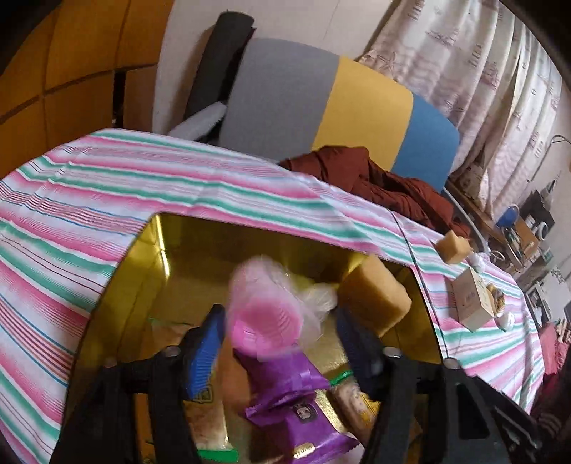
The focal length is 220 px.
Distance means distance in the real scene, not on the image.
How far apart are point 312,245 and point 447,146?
1.132m

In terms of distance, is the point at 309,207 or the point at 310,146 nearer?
the point at 309,207

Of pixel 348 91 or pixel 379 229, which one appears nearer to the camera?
pixel 379 229

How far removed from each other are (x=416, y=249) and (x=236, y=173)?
0.345 m

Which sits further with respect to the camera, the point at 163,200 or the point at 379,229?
the point at 379,229

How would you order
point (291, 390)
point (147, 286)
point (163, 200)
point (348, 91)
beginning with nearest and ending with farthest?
point (291, 390) → point (147, 286) → point (163, 200) → point (348, 91)

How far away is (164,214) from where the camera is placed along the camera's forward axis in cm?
17.6

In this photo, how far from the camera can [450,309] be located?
263 mm

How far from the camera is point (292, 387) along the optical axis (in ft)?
0.410

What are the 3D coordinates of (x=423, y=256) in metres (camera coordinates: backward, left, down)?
(-0.342, -0.262, 0.011)

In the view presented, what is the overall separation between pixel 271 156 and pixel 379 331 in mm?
805

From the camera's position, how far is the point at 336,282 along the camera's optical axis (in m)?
0.228

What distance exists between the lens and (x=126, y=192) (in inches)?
9.73

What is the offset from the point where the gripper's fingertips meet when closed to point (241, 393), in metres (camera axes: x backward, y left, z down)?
(-0.006, 0.028, 0.071)

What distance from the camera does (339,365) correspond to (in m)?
0.171

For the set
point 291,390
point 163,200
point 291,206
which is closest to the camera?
point 291,390

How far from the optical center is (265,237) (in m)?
0.194

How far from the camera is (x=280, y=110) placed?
728 mm

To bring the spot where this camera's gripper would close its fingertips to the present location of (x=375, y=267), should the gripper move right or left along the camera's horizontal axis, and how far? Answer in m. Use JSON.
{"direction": "right", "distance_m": 0.085}

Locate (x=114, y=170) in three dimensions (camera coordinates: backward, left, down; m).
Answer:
(-0.271, 0.279, -0.134)

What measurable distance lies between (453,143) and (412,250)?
96.9 centimetres

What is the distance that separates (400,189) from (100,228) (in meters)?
0.661

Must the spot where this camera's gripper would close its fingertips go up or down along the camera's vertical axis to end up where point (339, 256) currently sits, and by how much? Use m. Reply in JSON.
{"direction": "up", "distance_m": 0.028}

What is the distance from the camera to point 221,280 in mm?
201

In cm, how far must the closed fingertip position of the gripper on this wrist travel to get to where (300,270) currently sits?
9.0

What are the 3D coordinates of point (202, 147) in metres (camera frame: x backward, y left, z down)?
(-0.384, 0.155, -0.204)

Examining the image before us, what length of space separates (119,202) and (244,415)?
0.939ft
